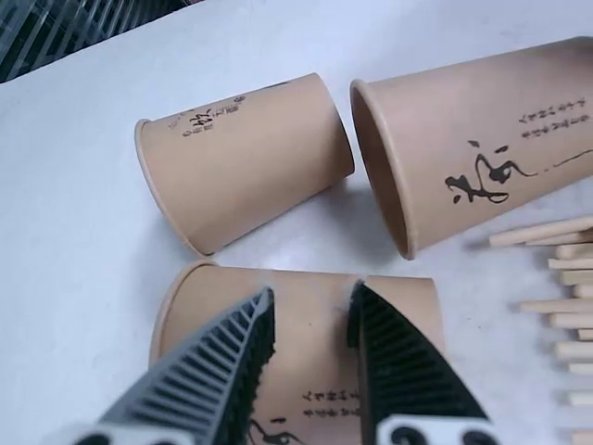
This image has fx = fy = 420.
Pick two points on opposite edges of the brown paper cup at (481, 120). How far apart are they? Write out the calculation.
Physical span ≈ 5.4 cm
Edges: (470, 62), (499, 213)
Span in pixels = √((499 - 470)² + (213 - 62)²) = 154 px
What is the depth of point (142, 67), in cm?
33.6
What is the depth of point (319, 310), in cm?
12.9
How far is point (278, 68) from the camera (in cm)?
27.8
